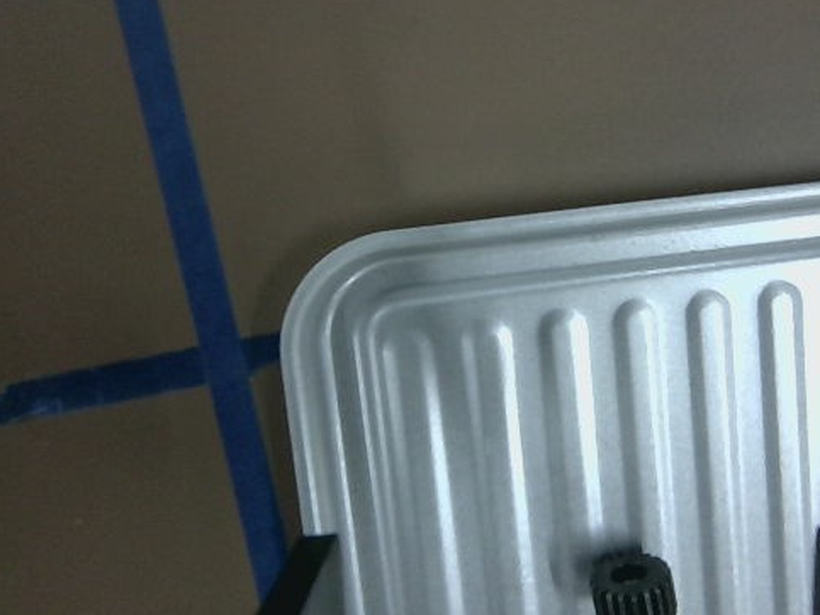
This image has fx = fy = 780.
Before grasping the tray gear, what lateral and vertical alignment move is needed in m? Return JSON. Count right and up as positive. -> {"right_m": 0.017, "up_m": -0.026}
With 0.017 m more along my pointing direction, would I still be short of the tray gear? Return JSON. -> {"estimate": true}
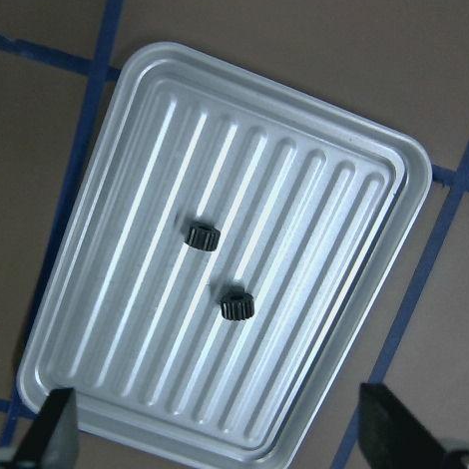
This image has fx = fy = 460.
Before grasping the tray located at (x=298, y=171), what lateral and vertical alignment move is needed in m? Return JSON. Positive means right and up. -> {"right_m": 0.062, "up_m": 0.083}
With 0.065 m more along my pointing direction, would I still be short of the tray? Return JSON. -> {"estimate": true}
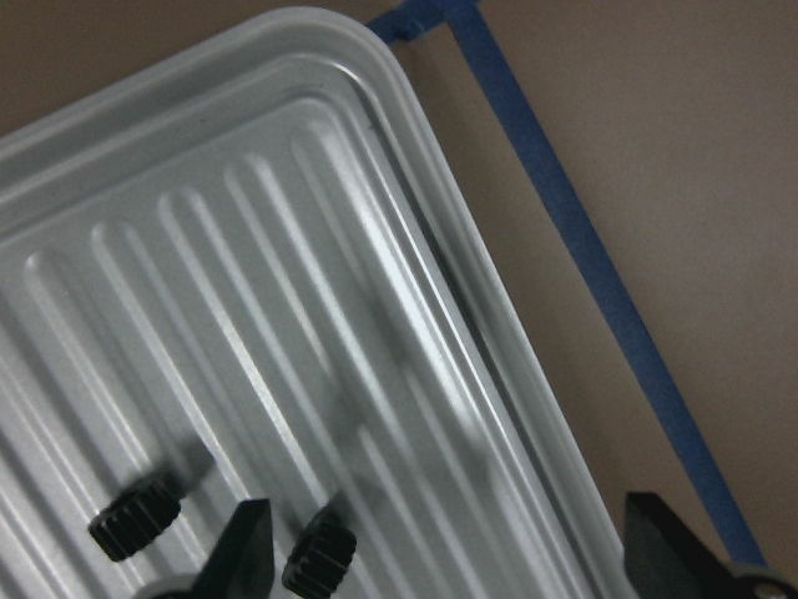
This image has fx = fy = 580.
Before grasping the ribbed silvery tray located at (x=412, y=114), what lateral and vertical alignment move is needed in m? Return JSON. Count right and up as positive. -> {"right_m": -0.009, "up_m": 0.109}
